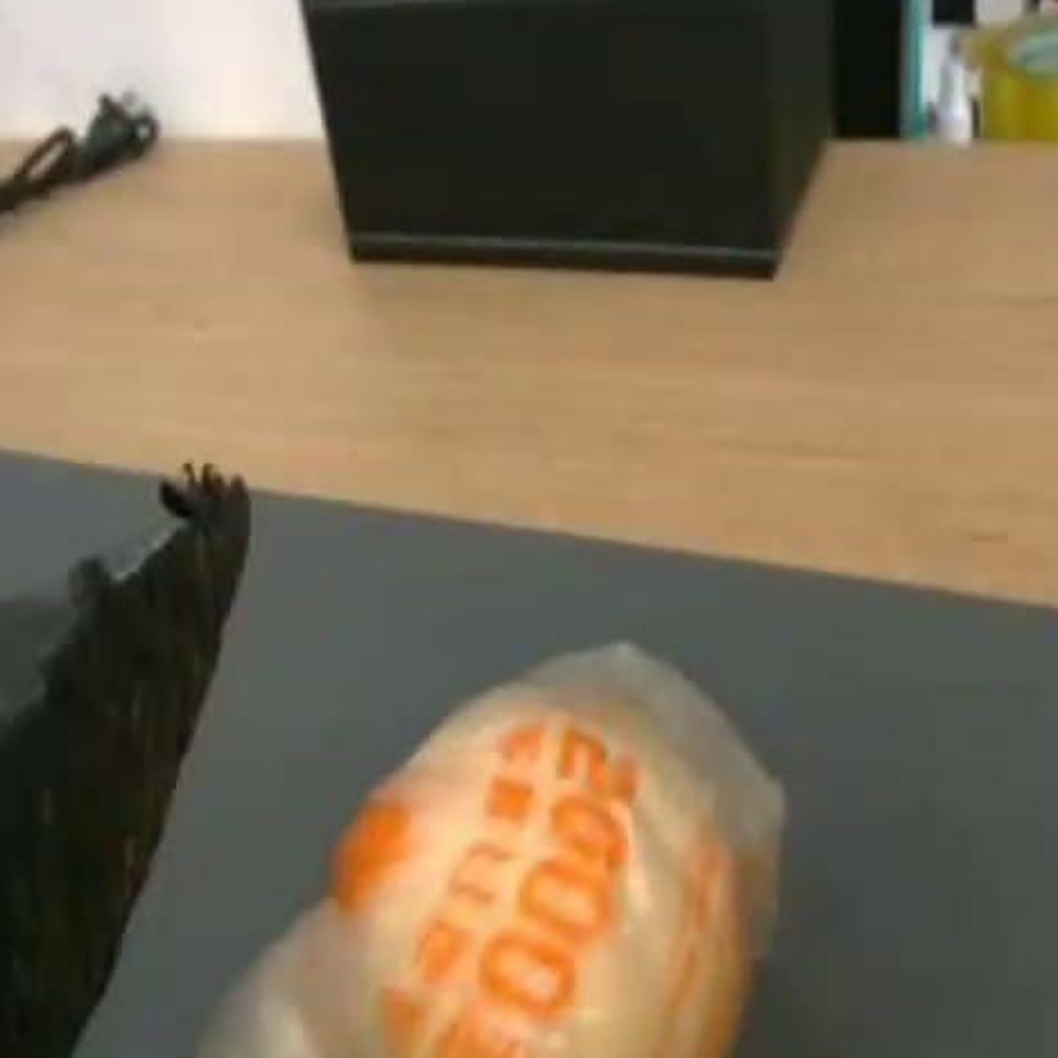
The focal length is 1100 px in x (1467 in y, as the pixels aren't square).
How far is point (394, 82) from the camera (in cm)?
45.9
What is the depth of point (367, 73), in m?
0.463
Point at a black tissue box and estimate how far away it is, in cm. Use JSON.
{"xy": [606, 102], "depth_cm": 43.1}
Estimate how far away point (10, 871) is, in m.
0.079
